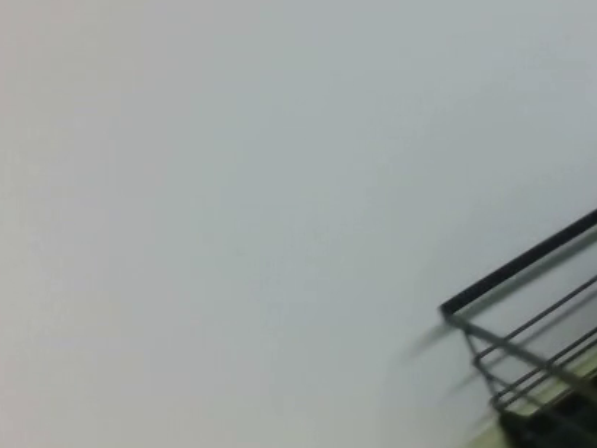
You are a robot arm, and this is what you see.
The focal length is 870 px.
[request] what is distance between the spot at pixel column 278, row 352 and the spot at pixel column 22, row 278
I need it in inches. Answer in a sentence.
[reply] My estimate is 7 inches.
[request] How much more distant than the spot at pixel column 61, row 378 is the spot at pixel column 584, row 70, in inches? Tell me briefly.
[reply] About 4 inches further away.
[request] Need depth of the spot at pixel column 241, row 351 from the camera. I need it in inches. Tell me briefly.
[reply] About 23 inches from the camera.
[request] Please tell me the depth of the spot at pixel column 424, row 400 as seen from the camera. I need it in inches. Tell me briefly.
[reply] Close to 27 inches.
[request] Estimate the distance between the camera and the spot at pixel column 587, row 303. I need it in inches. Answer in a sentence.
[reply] The camera is 28 inches from the spot at pixel column 587, row 303.
